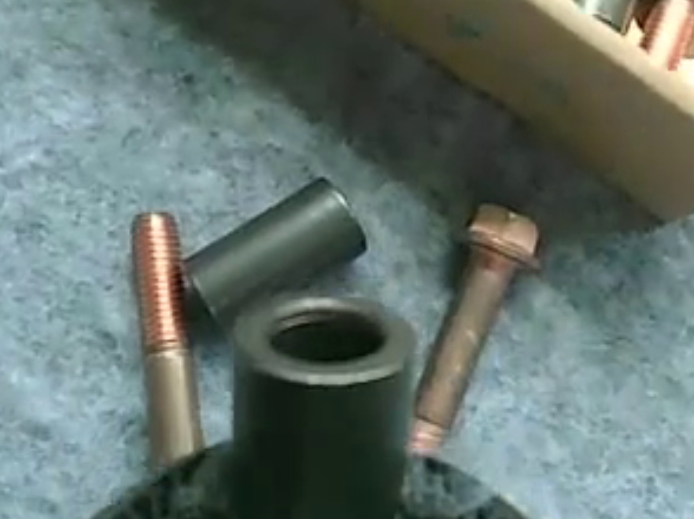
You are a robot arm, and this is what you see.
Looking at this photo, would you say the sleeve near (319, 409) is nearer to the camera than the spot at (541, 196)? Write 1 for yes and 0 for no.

1

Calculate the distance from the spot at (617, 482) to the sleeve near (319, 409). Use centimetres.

14.4 cm

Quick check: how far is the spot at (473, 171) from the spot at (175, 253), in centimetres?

6.7 cm

